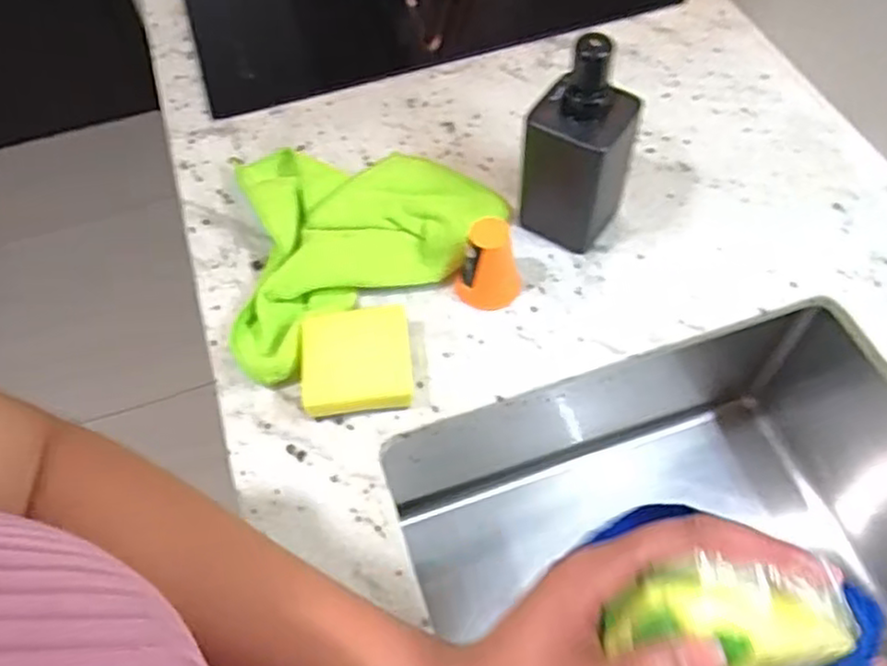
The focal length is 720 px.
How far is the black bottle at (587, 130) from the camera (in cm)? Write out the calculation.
Edge pixels: (602, 33), (554, 243)
Physical span ≈ 16.3 cm
Span in the image = √((602 − 554)² + (243 − 33)²) = 215 px
Depth = focal length × physical span ÷ span in the image = 720 × 16.3 ÷ 215 = 54.6 cm
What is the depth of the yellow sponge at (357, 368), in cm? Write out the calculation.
Edge pixels: (301, 361), (412, 361)
Physical span ≈ 8.2 cm
Span in the image = 412 − 301 = 111 px
Depth = focal length × physical span ÷ span in the image = 720 × 8.2 ÷ 111 = 53.2 cm
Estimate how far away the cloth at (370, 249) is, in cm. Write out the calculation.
Edge pixels: (239, 365), (501, 196)
Physical span ≈ 26.4 cm
Span in the image = √((501 − 239)² + (365 − 196)²) = 312 px
Depth = focal length × physical span ÷ span in the image = 720 × 26.4 ÷ 312 = 60.9 cm
